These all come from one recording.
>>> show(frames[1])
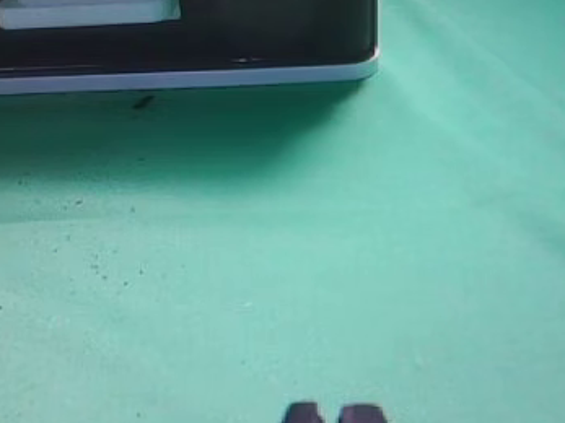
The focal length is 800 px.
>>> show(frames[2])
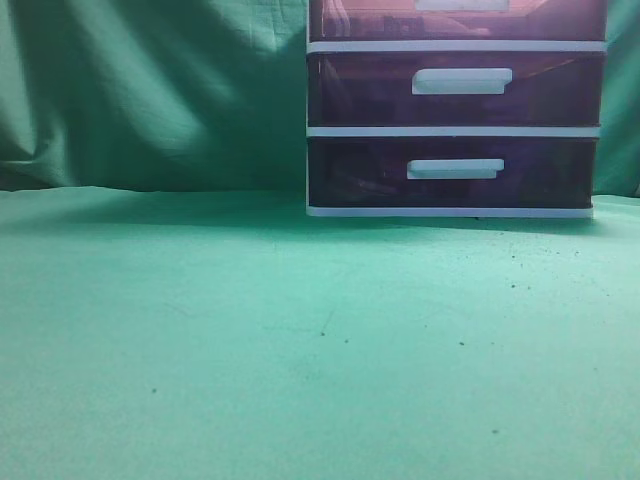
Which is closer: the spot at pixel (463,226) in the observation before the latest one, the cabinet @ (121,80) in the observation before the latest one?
the spot at pixel (463,226) in the observation before the latest one

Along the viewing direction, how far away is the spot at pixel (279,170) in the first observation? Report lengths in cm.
~42.4 centimeters

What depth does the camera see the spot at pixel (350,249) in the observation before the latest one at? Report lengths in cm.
~36.6 centimeters

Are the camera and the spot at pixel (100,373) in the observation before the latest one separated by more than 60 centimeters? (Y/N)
N

